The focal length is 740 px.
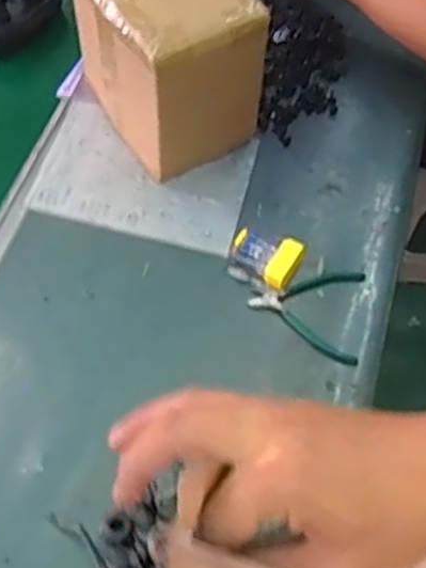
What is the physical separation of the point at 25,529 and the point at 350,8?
89.3 centimetres

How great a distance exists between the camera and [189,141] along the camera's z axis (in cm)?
97.8

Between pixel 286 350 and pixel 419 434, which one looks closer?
pixel 419 434

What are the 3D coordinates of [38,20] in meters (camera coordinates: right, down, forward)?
(-0.295, -0.448, 1.196)

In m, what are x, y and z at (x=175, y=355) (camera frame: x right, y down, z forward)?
(-0.048, 0.084, 0.933)

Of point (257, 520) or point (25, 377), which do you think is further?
point (25, 377)

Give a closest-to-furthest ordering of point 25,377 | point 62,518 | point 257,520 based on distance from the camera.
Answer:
point 257,520 < point 62,518 < point 25,377

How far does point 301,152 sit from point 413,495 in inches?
30.53

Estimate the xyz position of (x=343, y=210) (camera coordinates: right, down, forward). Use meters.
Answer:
(0.174, -0.102, 1.026)

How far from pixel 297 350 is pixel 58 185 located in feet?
1.302

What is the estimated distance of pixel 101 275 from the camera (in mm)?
976

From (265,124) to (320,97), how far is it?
105mm

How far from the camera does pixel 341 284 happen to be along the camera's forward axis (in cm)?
97.9

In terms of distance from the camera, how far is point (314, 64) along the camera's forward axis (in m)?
1.148

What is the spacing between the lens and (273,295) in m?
0.963

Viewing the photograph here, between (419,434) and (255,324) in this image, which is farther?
(255,324)

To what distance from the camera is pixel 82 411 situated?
2.932 ft

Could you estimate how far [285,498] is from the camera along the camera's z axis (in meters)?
0.358

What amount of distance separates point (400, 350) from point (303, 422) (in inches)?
53.74

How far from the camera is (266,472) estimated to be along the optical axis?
1.180 ft

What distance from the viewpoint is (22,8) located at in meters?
1.150

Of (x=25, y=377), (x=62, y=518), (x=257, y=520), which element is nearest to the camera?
(x=257, y=520)

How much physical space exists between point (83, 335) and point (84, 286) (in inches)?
2.66
